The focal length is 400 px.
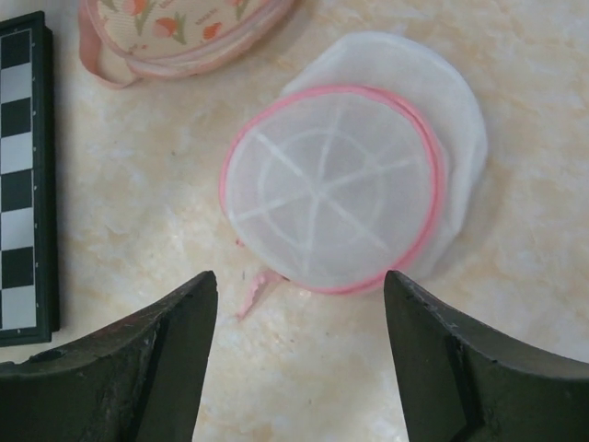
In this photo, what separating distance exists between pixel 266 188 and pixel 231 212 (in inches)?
1.44

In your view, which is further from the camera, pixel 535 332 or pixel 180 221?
pixel 180 221

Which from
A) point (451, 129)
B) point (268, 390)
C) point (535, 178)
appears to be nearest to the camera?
point (451, 129)

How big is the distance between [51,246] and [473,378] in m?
0.39

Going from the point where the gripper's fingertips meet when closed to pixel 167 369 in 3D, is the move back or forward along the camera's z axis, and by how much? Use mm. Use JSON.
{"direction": "back", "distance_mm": 55}

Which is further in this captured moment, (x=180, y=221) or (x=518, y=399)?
(x=180, y=221)

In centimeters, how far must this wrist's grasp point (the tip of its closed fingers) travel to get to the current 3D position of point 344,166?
14.4

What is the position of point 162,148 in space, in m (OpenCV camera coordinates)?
(-0.120, -0.066, 0.368)

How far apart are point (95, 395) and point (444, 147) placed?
25.3 cm

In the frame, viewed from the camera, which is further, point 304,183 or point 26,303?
point 26,303

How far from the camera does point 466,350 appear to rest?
0.248 ft

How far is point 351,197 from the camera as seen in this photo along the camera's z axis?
274 millimetres

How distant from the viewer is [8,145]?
15.21 inches

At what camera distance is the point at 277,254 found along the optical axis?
301 millimetres

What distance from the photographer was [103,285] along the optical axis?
366 millimetres

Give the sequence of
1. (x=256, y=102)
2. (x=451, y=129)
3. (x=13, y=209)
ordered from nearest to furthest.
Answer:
(x=451, y=129) < (x=256, y=102) < (x=13, y=209)

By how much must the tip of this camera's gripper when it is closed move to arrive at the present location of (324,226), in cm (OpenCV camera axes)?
(1.9, -1.8, 13.3)

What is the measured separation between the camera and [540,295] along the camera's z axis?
27.7cm

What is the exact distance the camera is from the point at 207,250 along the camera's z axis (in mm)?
345

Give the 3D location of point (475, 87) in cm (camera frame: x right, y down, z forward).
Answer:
(14.2, -10.4, 30.5)

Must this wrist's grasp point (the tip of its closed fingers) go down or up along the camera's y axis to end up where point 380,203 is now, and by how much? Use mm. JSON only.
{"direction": "up", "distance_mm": 33}

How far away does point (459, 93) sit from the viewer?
263mm

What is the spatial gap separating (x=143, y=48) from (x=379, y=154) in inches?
8.72

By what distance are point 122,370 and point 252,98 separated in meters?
0.31

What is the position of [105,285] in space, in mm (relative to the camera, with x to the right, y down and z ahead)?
(-171, 59, 366)

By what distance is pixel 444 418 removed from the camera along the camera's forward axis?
84mm

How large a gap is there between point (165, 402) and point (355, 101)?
24.4 centimetres
